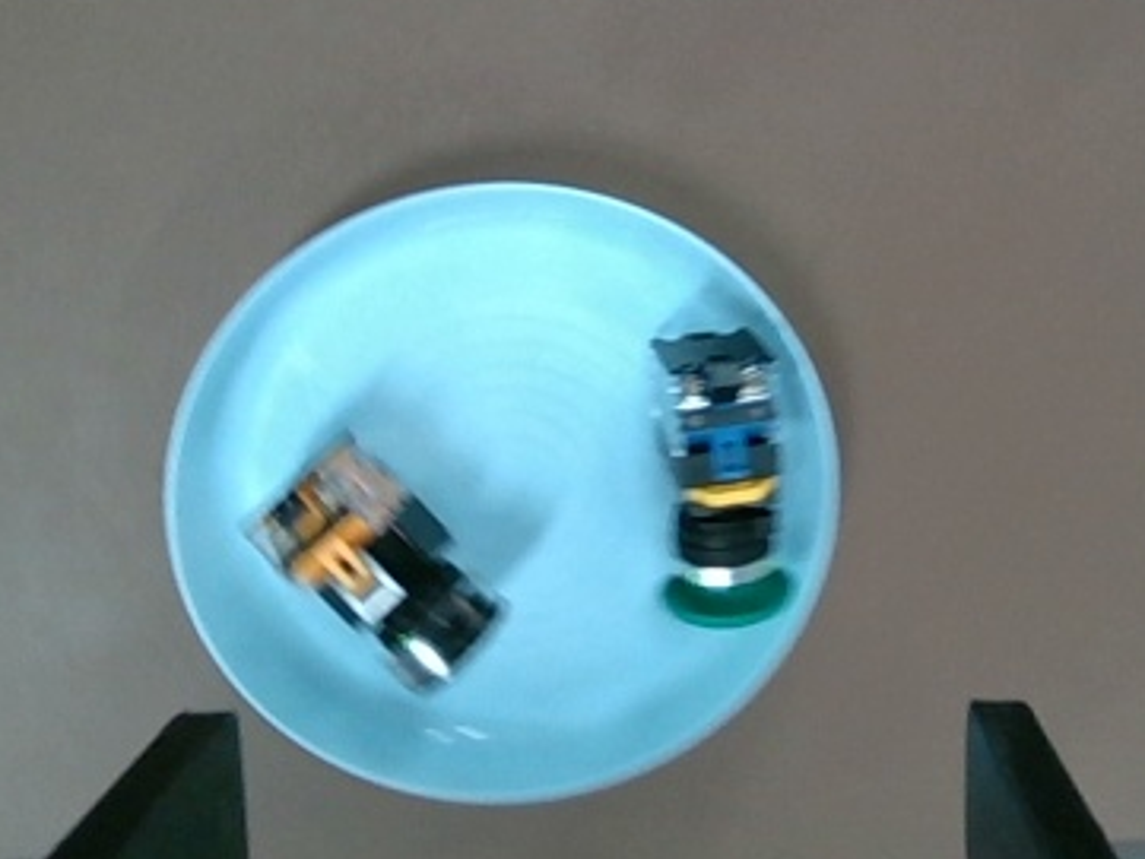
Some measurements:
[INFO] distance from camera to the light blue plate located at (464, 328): 13.7 inches.
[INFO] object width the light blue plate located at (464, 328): 7.3 inches.
